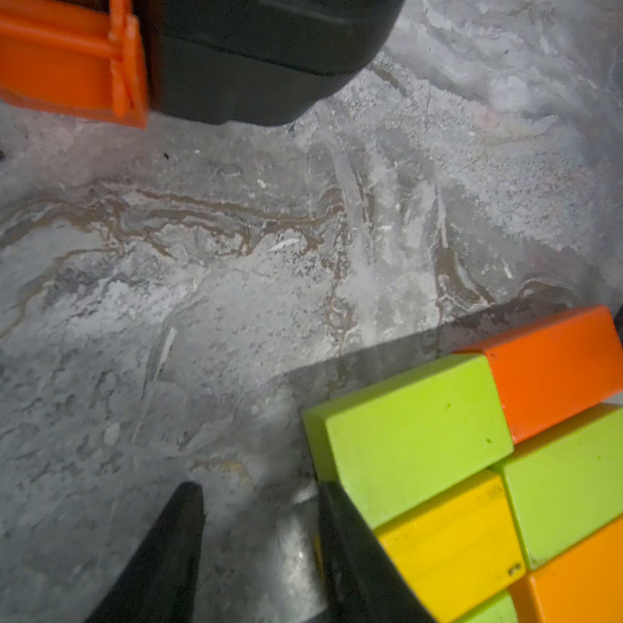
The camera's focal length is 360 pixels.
Q: on the wrist cam picture how far up or down is the lime green brick at pixel (x=402, y=437) from where the fingers aim
Give it in cm.
A: Target offset 1.4 cm up.
Q: Quick one: lateral offset from the jaws to the lime green brick at pixel (x=402, y=437) (cm)?
A: 3.8 cm to the right, more or less.
Q: Would you need to slide right to line up with the yellow block? True or false?
A: True.
Q: How far ahead of your fingertips is the lime green brick at pixel (x=402, y=437), counting only the way the gripper faces (cm)?
A: Around 0.9 cm to go.
